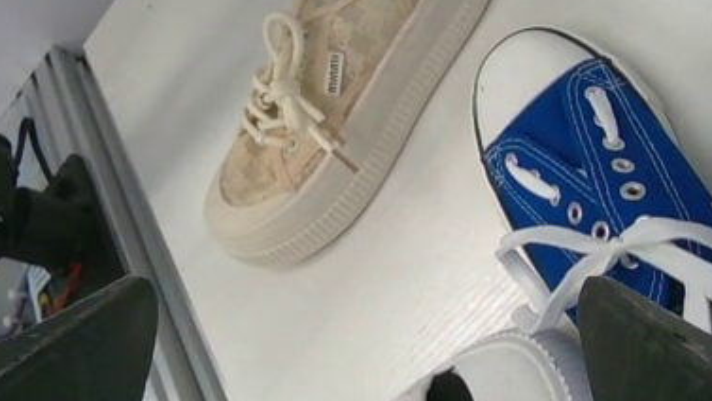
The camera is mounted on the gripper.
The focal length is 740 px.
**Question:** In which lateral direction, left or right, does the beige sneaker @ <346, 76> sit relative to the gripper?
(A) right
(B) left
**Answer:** (B) left

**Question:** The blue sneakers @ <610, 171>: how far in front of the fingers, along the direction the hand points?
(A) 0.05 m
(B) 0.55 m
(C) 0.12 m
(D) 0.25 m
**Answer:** (C) 0.12 m

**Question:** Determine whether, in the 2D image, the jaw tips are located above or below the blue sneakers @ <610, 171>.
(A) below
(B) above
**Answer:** (A) below

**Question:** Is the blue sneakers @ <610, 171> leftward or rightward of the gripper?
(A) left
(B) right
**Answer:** (B) right

